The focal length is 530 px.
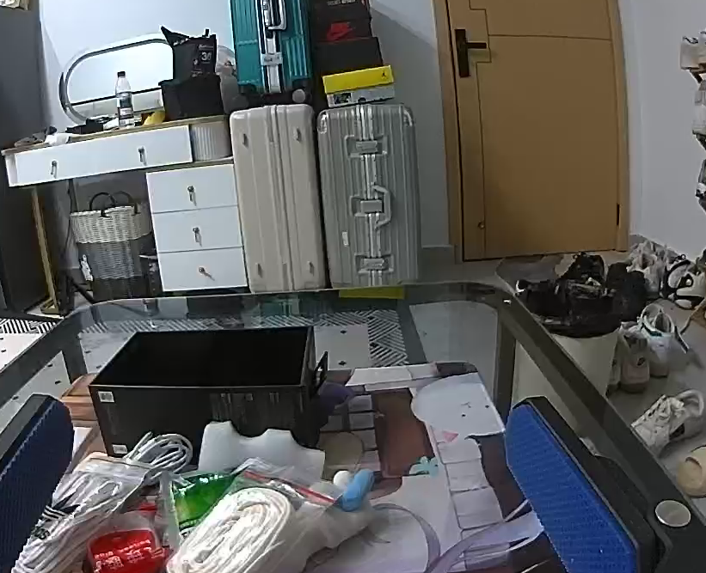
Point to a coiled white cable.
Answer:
(161, 447)

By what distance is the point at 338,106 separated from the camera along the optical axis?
5.966 feet

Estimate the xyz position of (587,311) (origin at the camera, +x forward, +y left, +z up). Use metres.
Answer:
(1.053, -0.504, -0.058)

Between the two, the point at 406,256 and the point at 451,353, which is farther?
the point at 406,256

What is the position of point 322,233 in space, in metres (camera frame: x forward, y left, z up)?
(1.919, 0.112, 0.194)

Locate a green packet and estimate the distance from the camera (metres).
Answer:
(202, 498), 0.319 metres

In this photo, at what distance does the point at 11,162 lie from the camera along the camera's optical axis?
1.785m

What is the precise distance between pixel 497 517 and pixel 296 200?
5.330 ft

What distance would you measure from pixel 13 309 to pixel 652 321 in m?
2.401

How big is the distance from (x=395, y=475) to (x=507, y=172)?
7.043 ft

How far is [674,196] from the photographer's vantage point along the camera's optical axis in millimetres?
1924

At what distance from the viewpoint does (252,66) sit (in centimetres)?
175.6

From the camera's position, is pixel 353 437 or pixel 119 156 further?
pixel 119 156

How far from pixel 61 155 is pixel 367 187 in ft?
3.909

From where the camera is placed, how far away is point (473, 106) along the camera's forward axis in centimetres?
221.5

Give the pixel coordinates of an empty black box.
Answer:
(212, 377)

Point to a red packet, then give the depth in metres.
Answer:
(124, 561), 0.263 metres

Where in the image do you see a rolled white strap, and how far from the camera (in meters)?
(238, 546), 0.267 meters

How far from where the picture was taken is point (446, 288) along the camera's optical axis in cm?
82.2

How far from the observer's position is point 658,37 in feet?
5.888

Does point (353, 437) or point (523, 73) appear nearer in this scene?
point (353, 437)

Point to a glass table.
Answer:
[445,299]

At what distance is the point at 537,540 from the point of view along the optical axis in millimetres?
301
